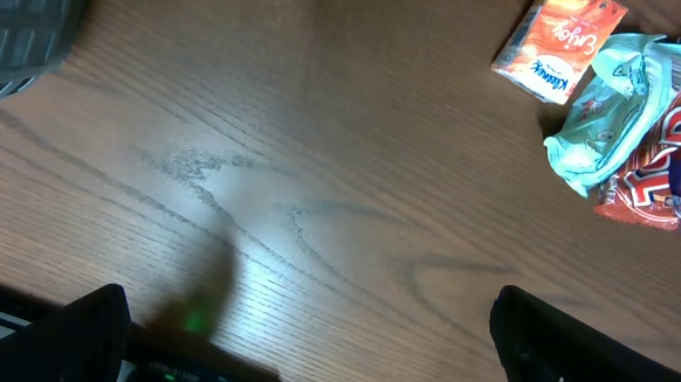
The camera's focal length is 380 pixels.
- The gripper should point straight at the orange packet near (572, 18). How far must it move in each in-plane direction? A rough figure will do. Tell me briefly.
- Shift 18 centimetres right and 5 centimetres up.
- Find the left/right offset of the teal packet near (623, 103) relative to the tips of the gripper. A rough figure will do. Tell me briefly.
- About 22 centimetres right, I think.
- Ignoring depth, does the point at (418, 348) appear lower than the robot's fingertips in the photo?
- Yes.
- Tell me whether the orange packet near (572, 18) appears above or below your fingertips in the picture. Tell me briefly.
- In the picture, the orange packet near (572, 18) is above the fingertips.
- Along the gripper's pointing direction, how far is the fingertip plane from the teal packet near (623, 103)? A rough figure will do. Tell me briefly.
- Around 19 centimetres to go.
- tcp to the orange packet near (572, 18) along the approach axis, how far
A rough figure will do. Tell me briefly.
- Close to 20 centimetres.
